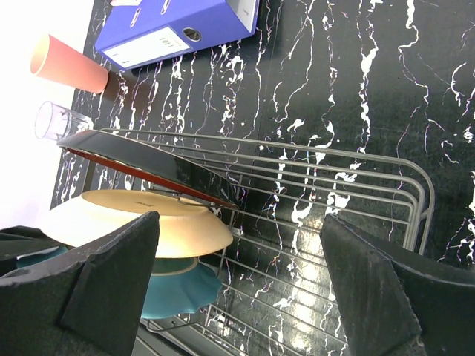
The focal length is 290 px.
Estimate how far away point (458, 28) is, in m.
0.267
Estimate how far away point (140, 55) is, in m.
0.515
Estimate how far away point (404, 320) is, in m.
0.073
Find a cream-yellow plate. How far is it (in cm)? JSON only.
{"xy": [191, 231], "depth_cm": 27.0}
